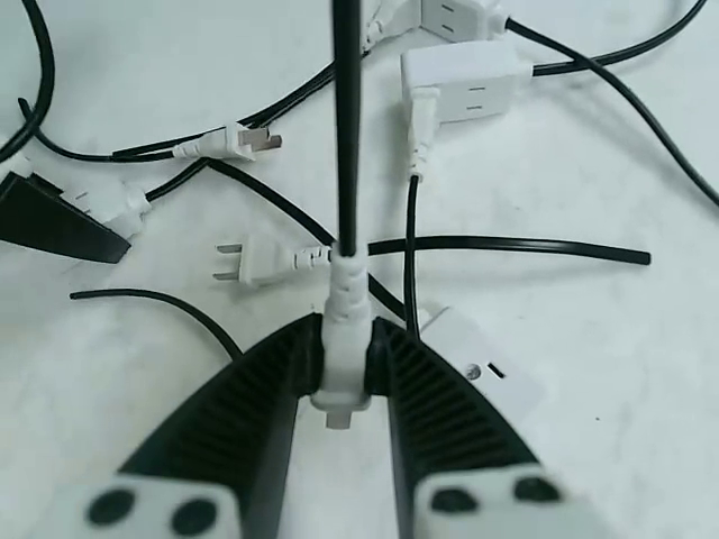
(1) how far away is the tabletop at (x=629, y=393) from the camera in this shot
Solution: It's 18.2 cm away.
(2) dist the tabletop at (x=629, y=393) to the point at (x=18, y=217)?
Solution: They're about 22.9 cm apart.
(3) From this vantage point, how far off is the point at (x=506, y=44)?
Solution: 21.6 cm or so.
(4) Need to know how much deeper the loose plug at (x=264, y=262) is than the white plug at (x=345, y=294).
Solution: My estimate is 10.4 cm.
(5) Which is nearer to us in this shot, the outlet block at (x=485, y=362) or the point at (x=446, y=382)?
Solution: It's the point at (x=446, y=382).
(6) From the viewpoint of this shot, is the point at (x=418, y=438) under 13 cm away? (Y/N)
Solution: Y
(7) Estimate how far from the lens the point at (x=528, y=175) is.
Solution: The depth is 22.2 cm.
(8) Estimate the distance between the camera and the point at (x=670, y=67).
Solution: The camera is 23.0 cm from the point at (x=670, y=67).
